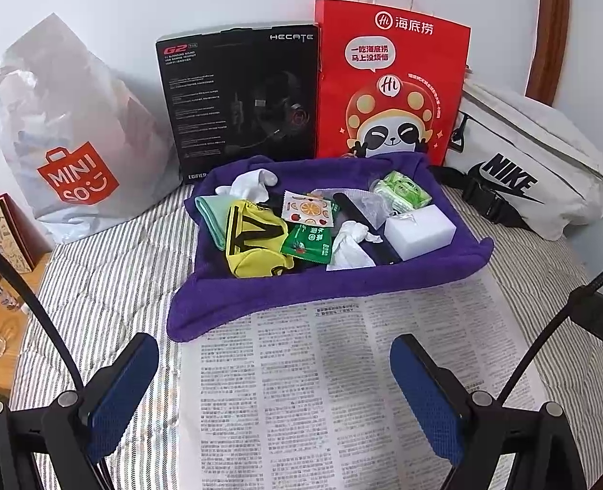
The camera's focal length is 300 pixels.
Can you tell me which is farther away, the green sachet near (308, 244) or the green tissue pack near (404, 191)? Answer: the green tissue pack
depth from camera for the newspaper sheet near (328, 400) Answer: approx. 0.24 m
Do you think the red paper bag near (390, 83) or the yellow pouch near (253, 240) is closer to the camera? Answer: the yellow pouch
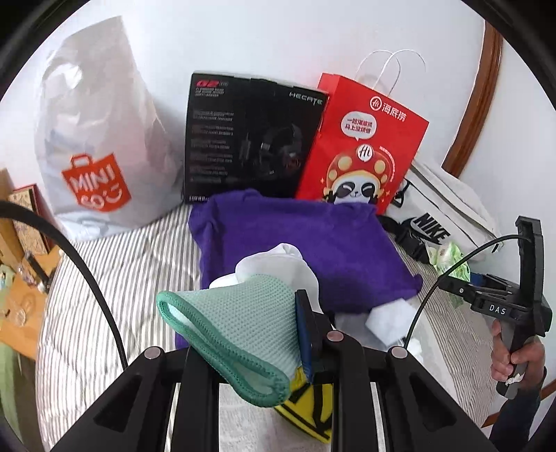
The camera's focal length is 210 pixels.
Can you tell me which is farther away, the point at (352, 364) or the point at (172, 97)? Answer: the point at (172, 97)
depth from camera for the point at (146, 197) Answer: approx. 0.27 m
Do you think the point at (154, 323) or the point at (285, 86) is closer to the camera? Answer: the point at (154, 323)
